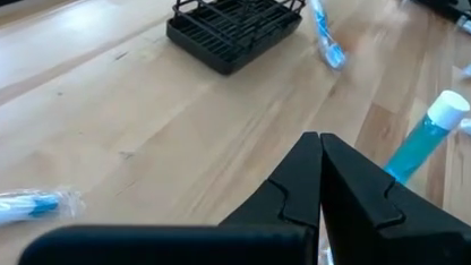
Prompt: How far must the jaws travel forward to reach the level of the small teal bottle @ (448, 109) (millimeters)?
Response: 140 mm

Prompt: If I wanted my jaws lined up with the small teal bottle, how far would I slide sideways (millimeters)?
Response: 104 mm to the right

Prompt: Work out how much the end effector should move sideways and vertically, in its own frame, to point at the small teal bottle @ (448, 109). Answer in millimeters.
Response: 104 mm to the right, 43 mm down

